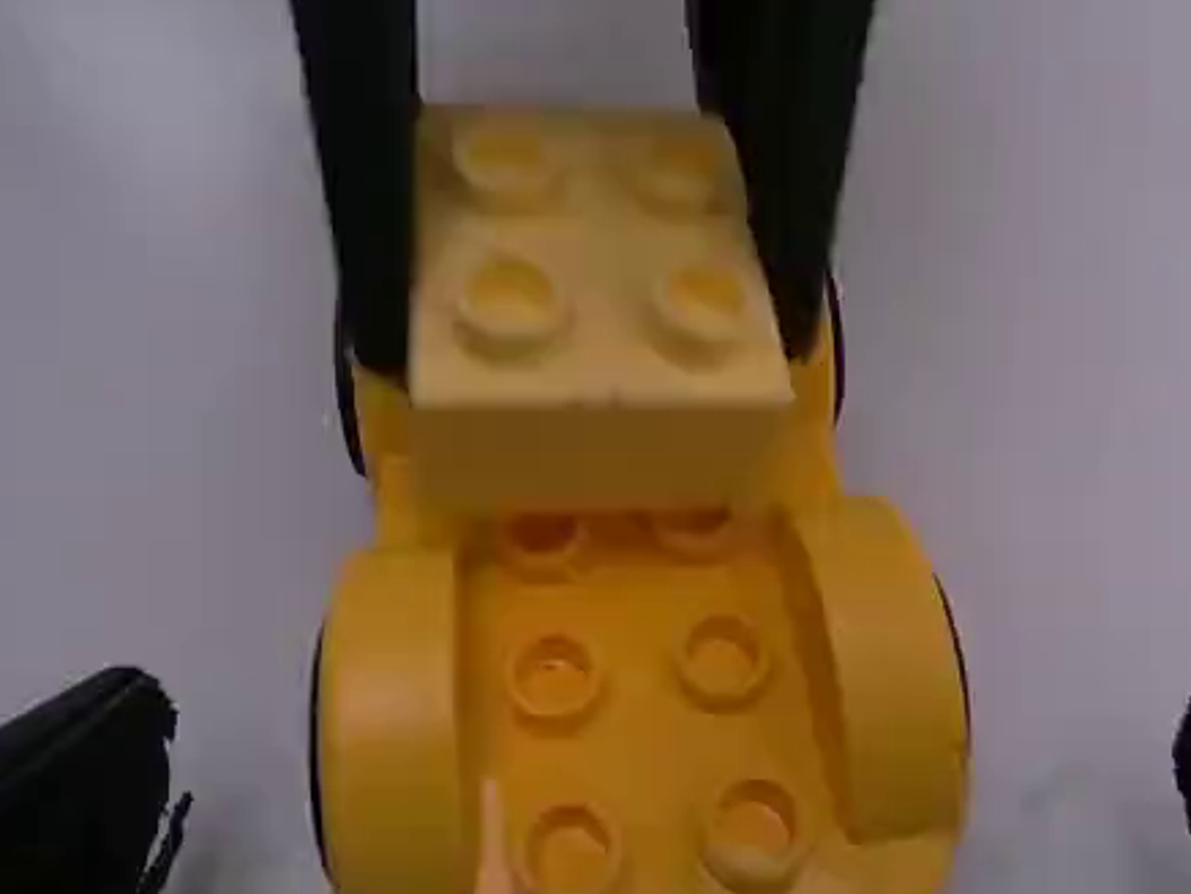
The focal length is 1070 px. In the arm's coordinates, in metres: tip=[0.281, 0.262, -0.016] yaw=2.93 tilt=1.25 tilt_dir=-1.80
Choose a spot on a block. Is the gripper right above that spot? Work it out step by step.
Block: pixel (592, 325)
Spot straight below the gripper: (680, 744)
Gap right in the image ≈ -0.008 m
Gap up in the image ≈ 0.024 m
Image right, in the arm's axes = (cos(yaw), sin(yaw)) = (cos(2.93), sin(2.93)) = (-0.978, 0.210)
Image up, in the arm's axes = (-sin(yaw), cos(yaw)) = (-0.210, -0.978)
Move = gap right × image right + gap up × image up = -0.008 × (-0.978, 0.210) + 0.024 × (-0.210, -0.978) = (0.003, -0.025) m
New position = tip + move = (0.281, 0.262) + (0.003, -0.025) = (0.284, 0.237) m
Length of the move = √(0.003² + (-0.025)²) = 0.025 m
Lined up (within 0.02 m)? 0.025 ≥ 0.02, so no
